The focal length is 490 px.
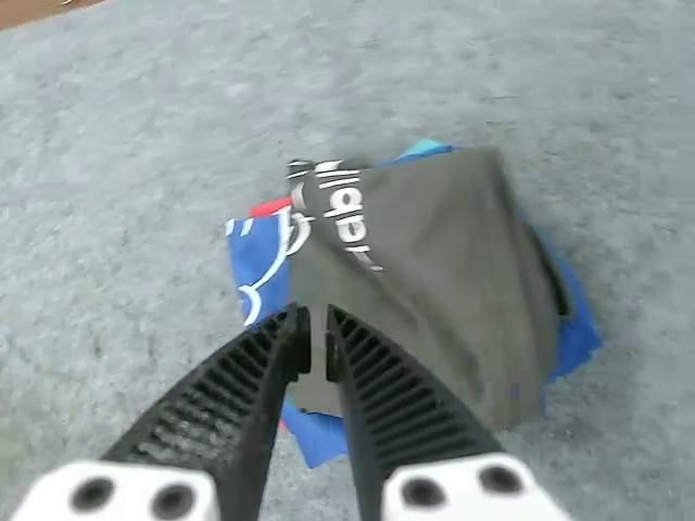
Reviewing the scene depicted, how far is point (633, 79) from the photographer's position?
342mm

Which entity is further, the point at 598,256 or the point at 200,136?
the point at 200,136

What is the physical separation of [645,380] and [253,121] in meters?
0.317

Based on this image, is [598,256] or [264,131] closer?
[598,256]

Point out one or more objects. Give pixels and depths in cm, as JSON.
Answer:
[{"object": "folded grey shirt", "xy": [434, 271], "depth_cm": 25.4}, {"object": "blue shirt", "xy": [255, 271], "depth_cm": 30.7}]

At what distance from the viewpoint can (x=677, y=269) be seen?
31.4 cm

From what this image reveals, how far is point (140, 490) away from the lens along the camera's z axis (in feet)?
0.242

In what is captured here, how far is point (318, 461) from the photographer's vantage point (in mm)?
275

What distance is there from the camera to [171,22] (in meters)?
0.396

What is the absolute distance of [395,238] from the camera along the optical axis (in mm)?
262

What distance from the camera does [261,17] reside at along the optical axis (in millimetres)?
386

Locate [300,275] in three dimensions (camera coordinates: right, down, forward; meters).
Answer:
(-0.025, 0.012, 0.287)

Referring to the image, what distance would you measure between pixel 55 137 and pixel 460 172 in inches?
12.47

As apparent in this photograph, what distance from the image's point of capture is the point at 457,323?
0.815ft

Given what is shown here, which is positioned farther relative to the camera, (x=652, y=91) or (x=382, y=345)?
(x=652, y=91)

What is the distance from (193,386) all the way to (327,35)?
1.106 ft

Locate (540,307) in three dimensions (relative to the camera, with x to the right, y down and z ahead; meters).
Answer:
(0.099, 0.027, 0.248)

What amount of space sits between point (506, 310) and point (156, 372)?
0.236m
